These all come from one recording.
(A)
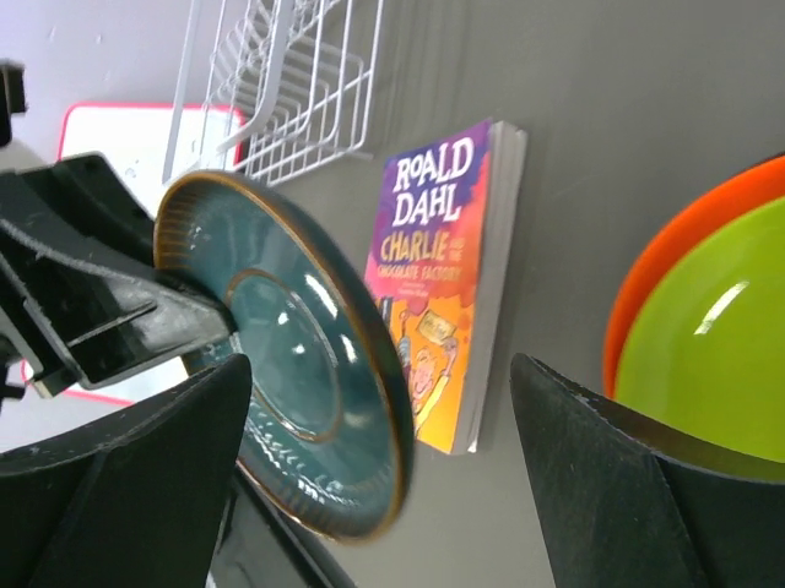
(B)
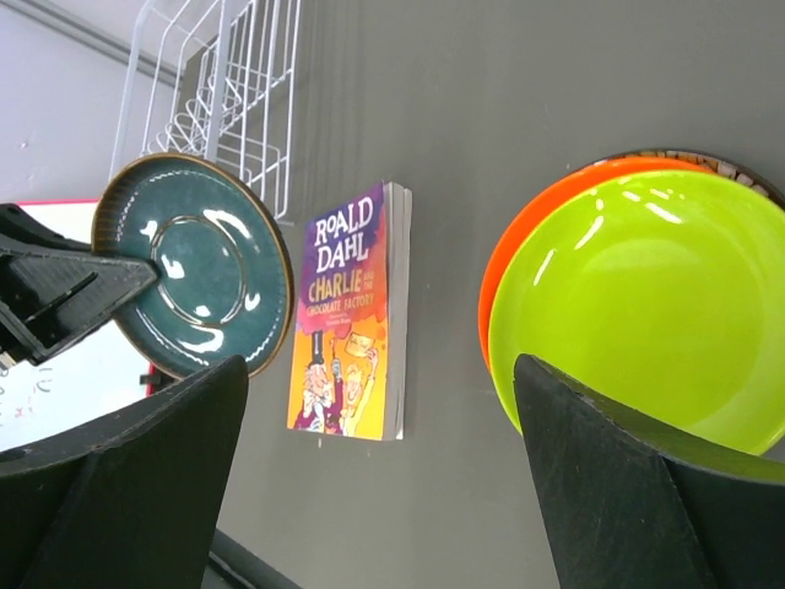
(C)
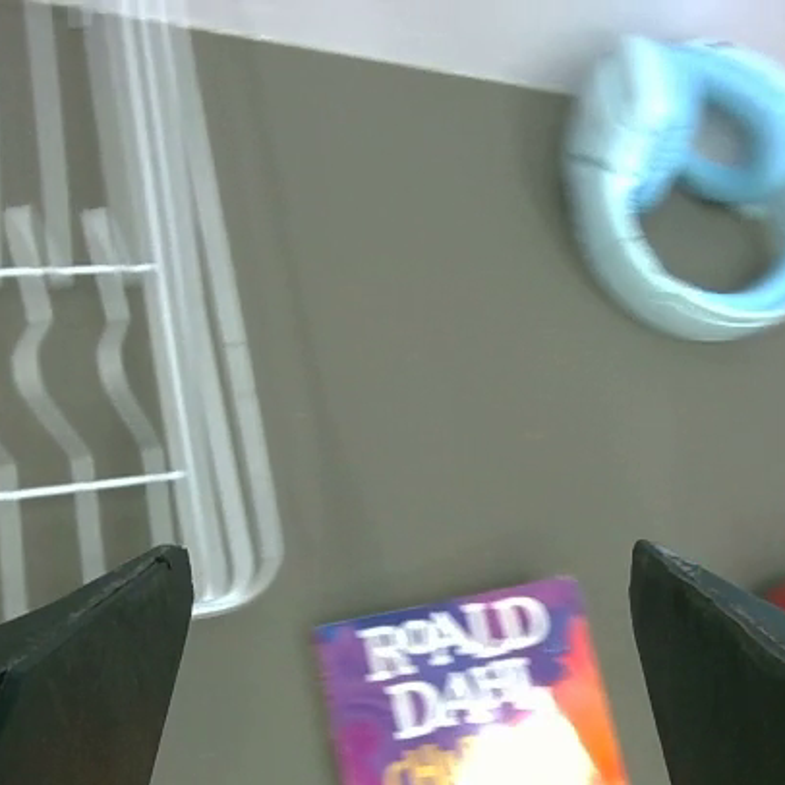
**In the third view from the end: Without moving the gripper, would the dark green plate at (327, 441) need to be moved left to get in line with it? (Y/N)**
N

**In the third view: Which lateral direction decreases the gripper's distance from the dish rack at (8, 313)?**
Left

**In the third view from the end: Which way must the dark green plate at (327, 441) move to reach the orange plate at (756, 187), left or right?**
Right

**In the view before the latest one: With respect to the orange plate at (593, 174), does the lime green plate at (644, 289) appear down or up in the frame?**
Down

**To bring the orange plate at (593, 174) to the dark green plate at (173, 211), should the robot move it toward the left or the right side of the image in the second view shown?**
Left

